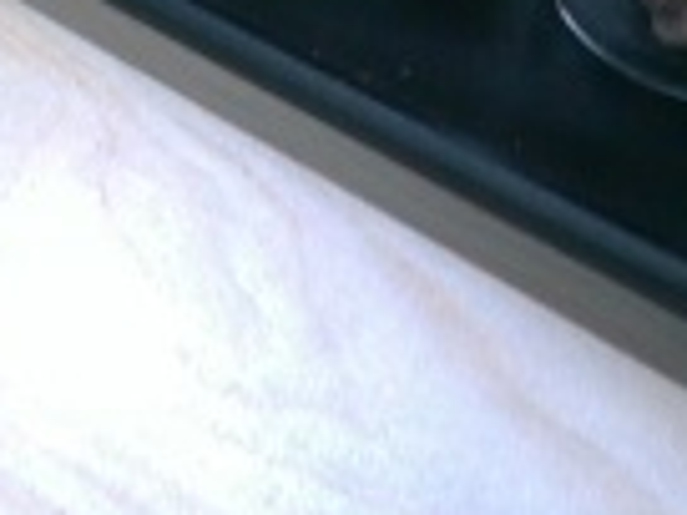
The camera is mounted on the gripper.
The surface at [507, 335] is how far from the camera, in cm?
approximately 16.1 cm

Estimate the distance from the camera to the surface at [300, 441]. Answer in cm.
approximately 15.5 cm

At what distance from the camera does the surface at [103, 451] appear, in cm?
approximately 15.6 cm

The surface at [275, 411] — depth, in cm?
approximately 15.8 cm

